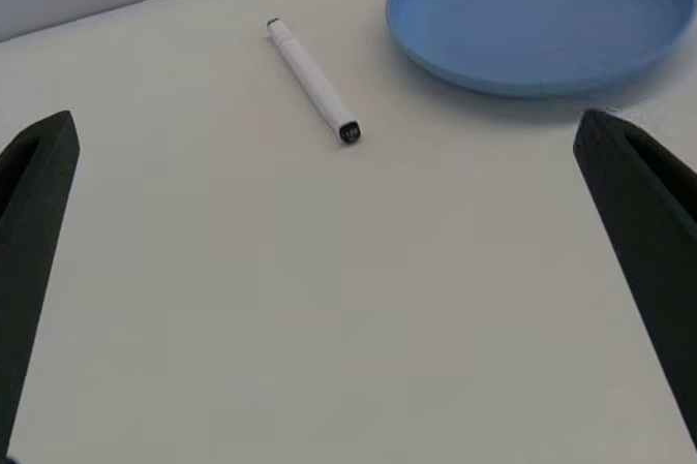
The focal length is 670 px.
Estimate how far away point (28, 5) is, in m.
0.608
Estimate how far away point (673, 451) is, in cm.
25.2
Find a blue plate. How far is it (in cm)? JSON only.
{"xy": [544, 11], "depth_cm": 47.5}
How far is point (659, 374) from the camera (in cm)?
27.4
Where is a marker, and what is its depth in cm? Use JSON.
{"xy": [300, 61], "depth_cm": 47.7}
